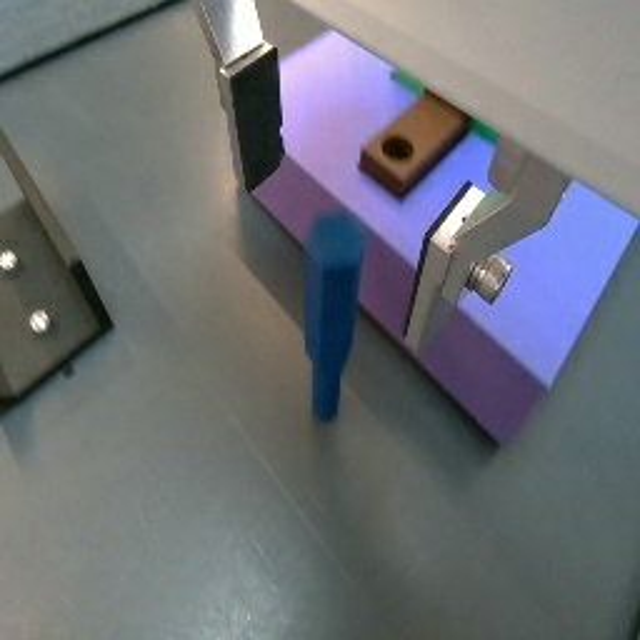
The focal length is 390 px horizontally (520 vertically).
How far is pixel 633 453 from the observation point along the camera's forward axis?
0.211 meters

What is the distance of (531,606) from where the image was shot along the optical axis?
6.98 inches

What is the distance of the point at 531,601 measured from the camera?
0.178 metres

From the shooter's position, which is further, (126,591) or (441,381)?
(441,381)

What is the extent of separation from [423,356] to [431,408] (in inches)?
0.90

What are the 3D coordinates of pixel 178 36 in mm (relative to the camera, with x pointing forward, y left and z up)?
(405, 140, 223)

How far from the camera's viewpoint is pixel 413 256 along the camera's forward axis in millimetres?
198

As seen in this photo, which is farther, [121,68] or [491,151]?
[121,68]

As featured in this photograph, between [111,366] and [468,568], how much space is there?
21.0 cm

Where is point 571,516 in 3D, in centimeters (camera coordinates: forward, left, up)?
(19.5, -13.1, -7.5)

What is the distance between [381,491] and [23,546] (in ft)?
0.572

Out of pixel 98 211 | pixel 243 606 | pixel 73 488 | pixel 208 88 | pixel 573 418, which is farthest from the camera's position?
pixel 208 88

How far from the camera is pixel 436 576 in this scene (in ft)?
0.597

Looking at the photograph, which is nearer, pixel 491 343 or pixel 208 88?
pixel 491 343

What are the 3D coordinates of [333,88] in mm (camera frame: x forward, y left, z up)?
(267, -14, 119)

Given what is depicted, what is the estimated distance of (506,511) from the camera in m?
0.196

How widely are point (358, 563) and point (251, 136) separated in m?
0.152

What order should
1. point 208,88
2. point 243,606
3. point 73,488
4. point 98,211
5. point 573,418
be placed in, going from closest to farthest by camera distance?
point 243,606
point 73,488
point 573,418
point 98,211
point 208,88

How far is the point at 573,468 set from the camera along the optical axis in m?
0.206

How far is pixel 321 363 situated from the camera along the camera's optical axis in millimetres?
174

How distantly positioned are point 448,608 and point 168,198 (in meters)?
0.267

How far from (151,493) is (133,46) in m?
0.354

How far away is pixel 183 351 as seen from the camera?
0.234m
